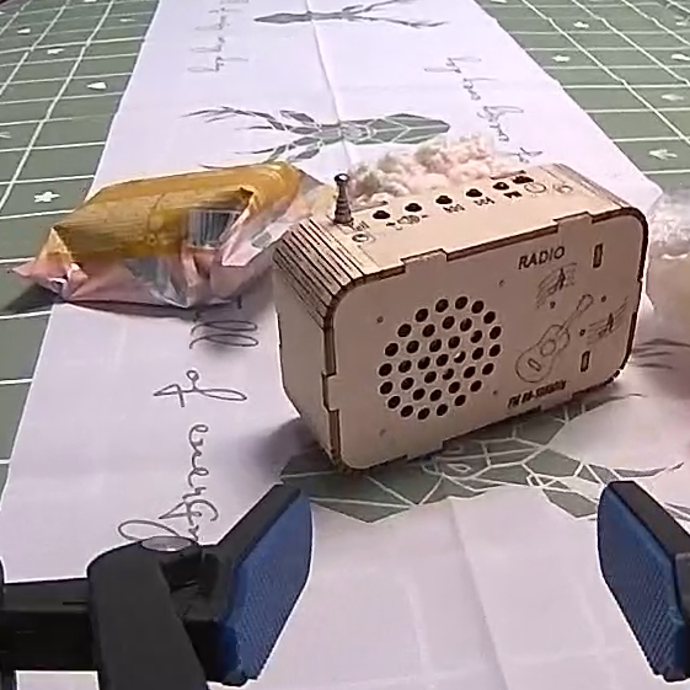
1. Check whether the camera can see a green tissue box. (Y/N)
N
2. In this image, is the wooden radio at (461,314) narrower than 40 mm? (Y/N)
N
